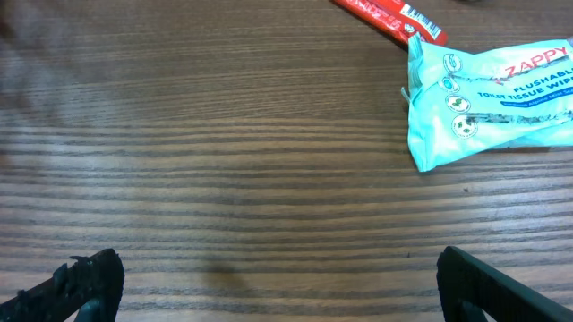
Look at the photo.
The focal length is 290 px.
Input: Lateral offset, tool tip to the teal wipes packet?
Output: 123 mm to the right.
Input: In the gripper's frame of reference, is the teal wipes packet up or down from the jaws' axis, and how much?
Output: 30 mm up.
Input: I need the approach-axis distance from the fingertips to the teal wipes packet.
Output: 102 mm.
